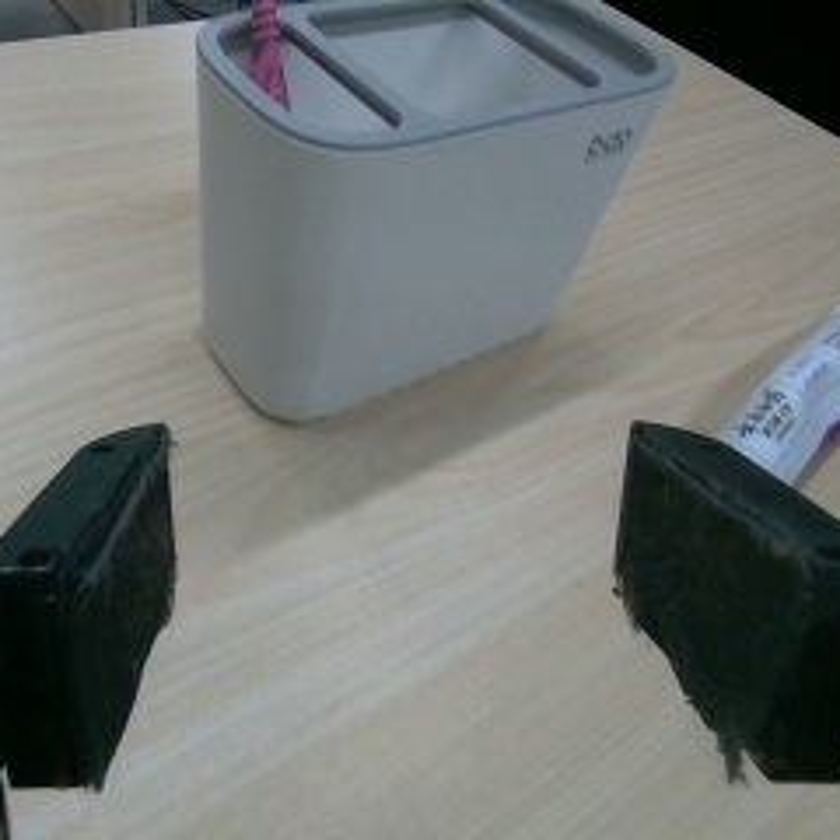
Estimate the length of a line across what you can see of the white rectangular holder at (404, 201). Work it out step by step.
True span ≈ 14.0 cm
Edge pixels: (205, 213), (607, 202)
Span in pixels = √((607 - 205)² + (213 - 202)²) = 402 px
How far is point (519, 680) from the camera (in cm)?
22.1
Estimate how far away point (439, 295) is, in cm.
25.3
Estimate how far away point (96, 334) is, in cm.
28.6
